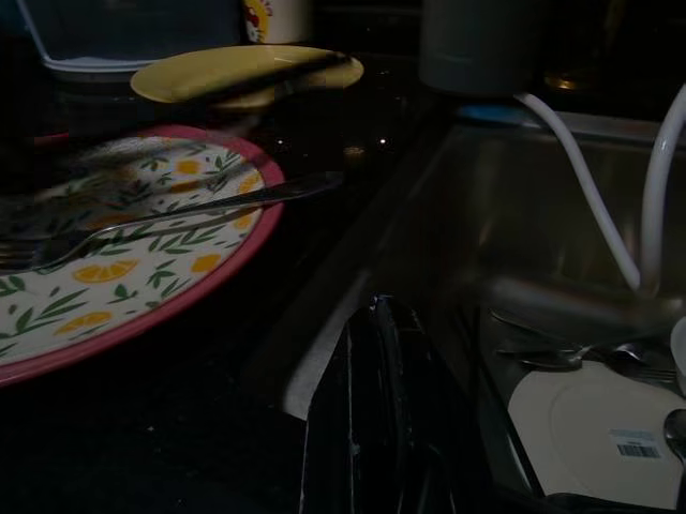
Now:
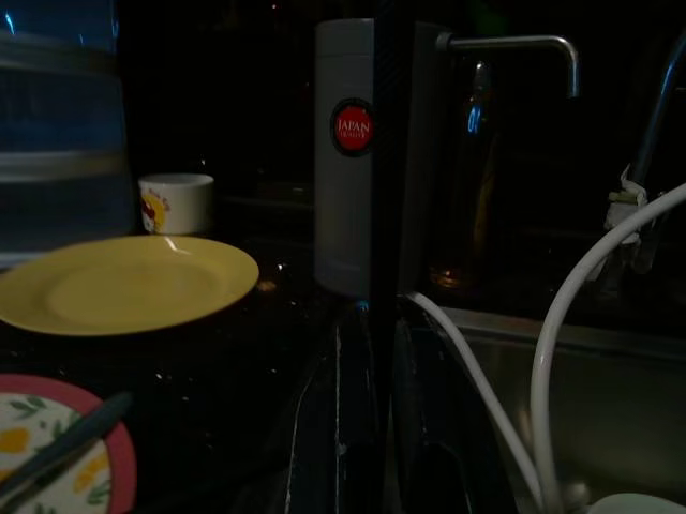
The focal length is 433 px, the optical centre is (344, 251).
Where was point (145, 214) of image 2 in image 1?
[249, 23]
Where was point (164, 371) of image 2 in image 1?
[283, 139]
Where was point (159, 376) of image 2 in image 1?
[280, 142]
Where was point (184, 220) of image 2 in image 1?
[287, 26]
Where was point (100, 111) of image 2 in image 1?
out of view
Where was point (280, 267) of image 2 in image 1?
[382, 73]
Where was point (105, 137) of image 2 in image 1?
out of view
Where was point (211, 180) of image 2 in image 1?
out of view
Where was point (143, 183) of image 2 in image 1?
out of view
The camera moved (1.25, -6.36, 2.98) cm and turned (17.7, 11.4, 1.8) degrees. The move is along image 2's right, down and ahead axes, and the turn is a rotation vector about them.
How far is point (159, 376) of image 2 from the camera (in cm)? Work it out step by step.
Match in image 1: (280, 142)
Lens distortion: small
Without the rotation = (280, 142) rotated by (-17.7, -11.4, -1.8) degrees = (189, 280)
Shift in y = 280 - 376 = -96 px
Pixels from centre = 280 - 251 = 29 px
Depth = (focal length · move down - pixels from centre · move ahead) / shift = (433 · (-6.36) - 29 · 2.98) / (-96) = (-2753.88 - 86.42) / (-96) = -2840.3 / (-96) = 29.6 cm
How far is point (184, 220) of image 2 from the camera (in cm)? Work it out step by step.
Match in image 1: (287, 26)
Lens distortion: small
Without the rotation = (287, 26) rotated by (-17.7, -11.4, -1.8) degrees = (201, 174)
Shift in y = 174 - 220 = -46 px
Pixels from centre = 174 - 251 = -77 px
Depth = (focal length · move down - pixels from centre · move ahead) / shift = (433 · (-6.36) - (-77) · 2.98) / (-46) = (-2753.88 - (-229.46)) / (-46) = -2524.42 / (-46) = 54.9 cm
